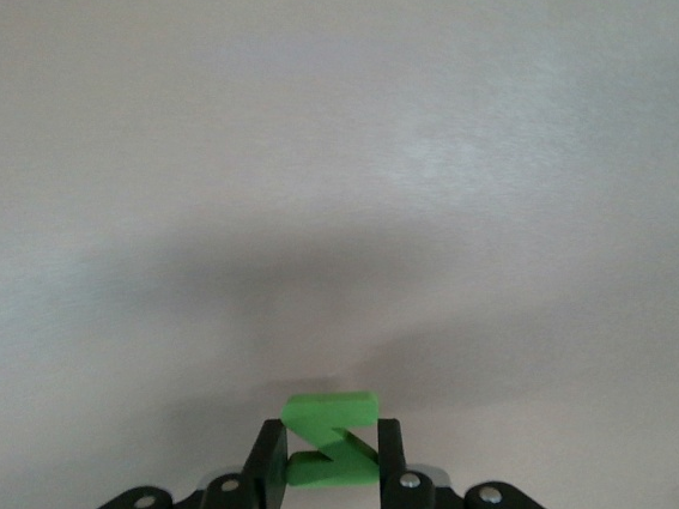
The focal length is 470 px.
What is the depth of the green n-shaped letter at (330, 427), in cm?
15.5
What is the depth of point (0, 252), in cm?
17.8
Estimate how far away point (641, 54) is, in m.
0.168
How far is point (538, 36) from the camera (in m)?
0.167
